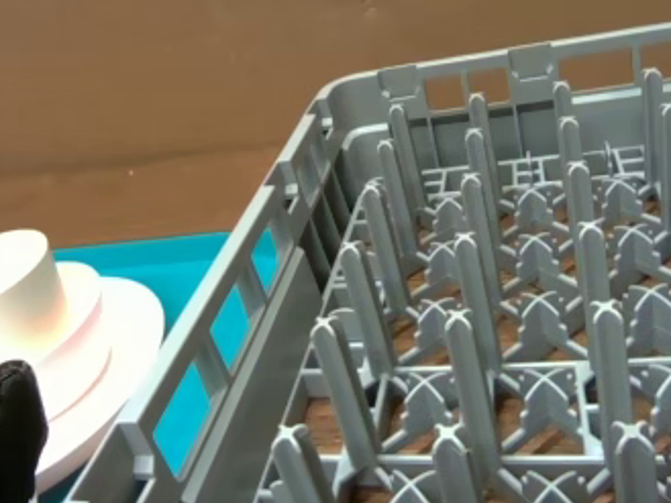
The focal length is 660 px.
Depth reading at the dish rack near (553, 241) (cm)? 40.3 centimeters
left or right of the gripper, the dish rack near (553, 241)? right
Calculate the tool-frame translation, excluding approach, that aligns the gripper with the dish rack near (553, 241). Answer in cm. right by 11.9 centimeters and down by 14.4 centimeters
